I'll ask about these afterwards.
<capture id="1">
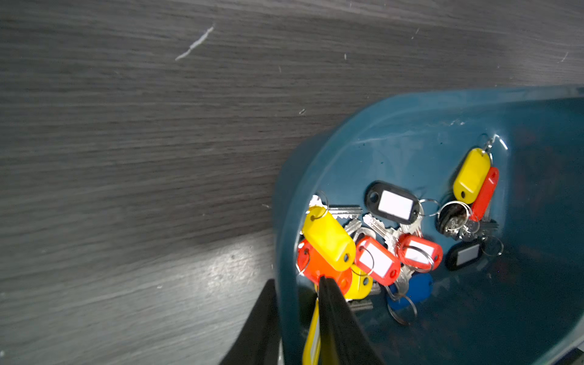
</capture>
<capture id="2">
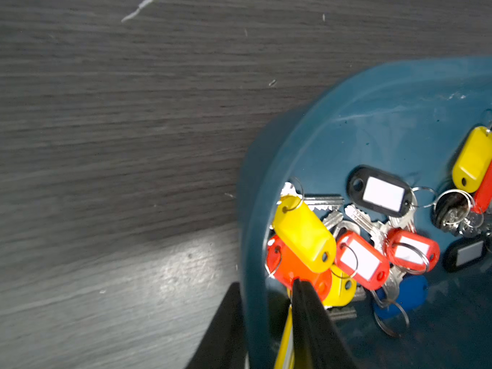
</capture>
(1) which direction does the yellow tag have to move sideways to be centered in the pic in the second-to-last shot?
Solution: left
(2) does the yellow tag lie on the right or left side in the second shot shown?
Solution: right
